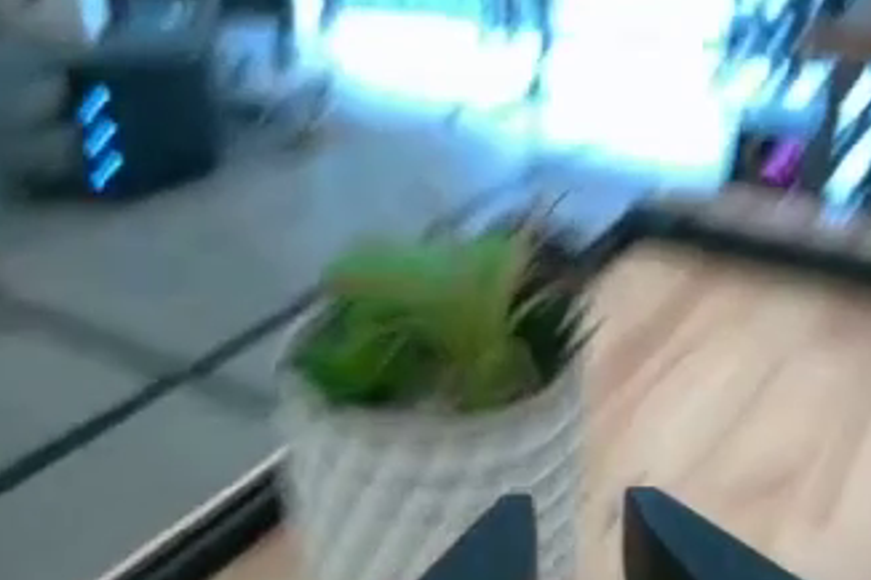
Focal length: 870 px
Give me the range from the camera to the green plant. 32.1 cm.
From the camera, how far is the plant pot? 32.9 cm.
